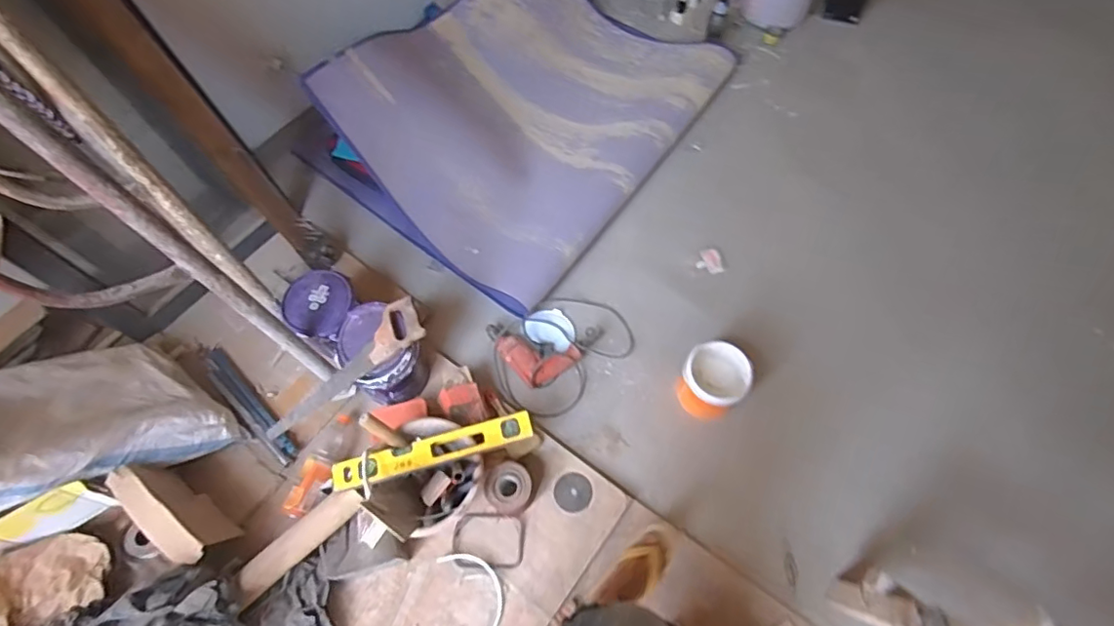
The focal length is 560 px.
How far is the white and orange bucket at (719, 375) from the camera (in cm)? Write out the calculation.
Opposite edges: (713, 340), (713, 418)
Actual span across the line of sight ≈ 19.9 cm
Span in pixels = 418 - 340 = 78 px
Distance = focal length · actual span / span in pixels = 560 · 19.9 / 78 = 142.9 cm
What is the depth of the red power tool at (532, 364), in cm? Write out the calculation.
Opposite edges: (494, 343), (580, 360)
Actual span across the line of sight ≈ 23.6 cm
Span in pixels = √((580 - 494)² + (360 - 343)²) = 88 px
Distance = focal length · actual span / span in pixels = 560 · 23.6 / 88 = 150.2 cm
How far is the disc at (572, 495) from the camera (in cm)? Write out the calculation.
Opposite edges: (572, 471), (572, 513)
Actual span across the line of sight ≈ 10.4 cm
Span in pixels = 513 - 471 = 42 px
Distance = focal length · actual span / span in pixels = 560 · 10.4 / 42 = 138.7 cm
